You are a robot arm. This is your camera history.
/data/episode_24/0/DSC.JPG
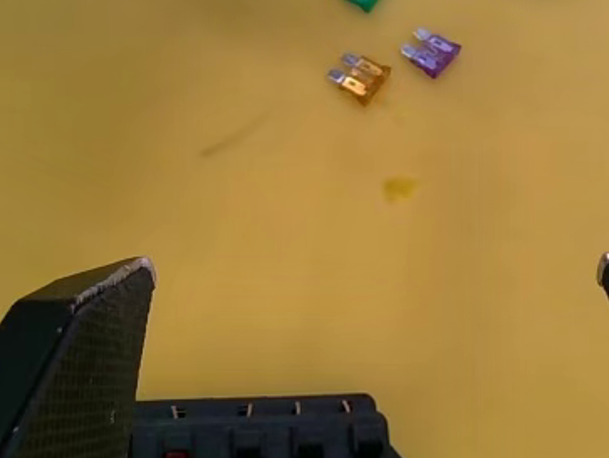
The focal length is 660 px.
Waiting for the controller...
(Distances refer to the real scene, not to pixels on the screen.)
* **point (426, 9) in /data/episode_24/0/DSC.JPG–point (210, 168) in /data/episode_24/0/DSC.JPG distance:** 0.111 m
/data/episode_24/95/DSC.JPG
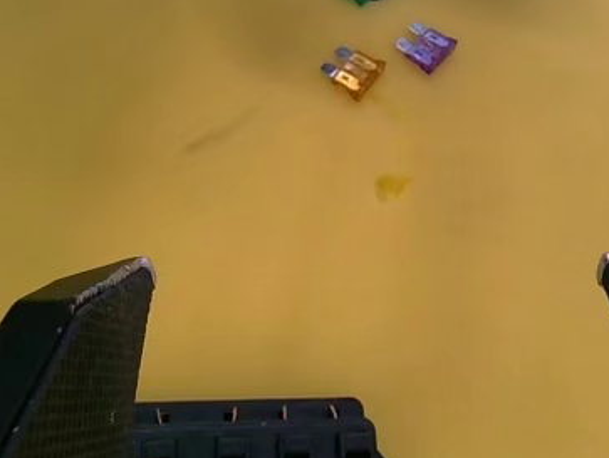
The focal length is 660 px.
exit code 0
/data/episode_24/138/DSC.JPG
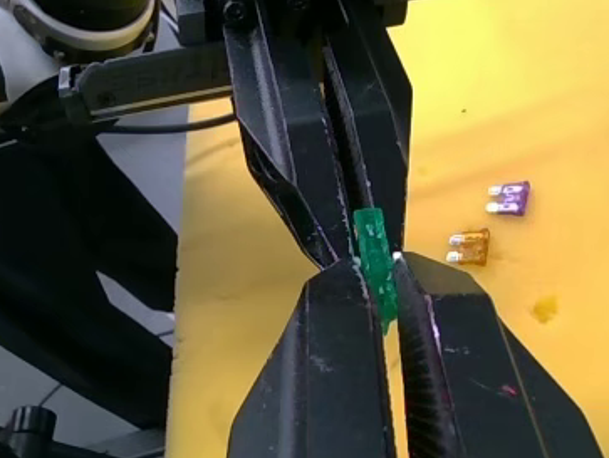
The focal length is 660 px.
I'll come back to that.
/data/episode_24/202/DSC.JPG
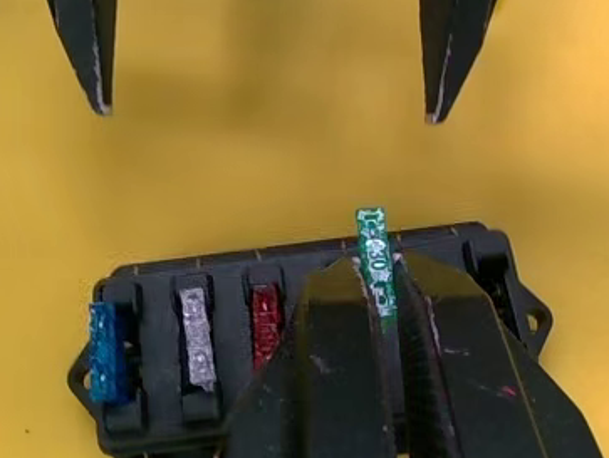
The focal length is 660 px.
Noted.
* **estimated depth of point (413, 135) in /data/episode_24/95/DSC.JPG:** 0.226 m
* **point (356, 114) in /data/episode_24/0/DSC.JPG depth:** 0.232 m
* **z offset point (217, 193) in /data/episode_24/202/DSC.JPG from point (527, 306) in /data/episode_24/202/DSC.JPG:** 0.024 m
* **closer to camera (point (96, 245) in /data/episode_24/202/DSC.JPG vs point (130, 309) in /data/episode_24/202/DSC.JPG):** Point (130, 309) in /data/episode_24/202/DSC.JPG
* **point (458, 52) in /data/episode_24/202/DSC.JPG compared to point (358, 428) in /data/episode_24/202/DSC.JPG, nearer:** Point (358, 428) in /data/episode_24/202/DSC.JPG
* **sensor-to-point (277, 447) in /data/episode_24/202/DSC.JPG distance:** 0.063 m
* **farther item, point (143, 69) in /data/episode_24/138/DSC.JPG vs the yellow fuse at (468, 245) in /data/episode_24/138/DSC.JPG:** The yellow fuse at (468, 245) in /data/episode_24/138/DSC.JPG
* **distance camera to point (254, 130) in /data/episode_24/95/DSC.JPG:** 0.218 m
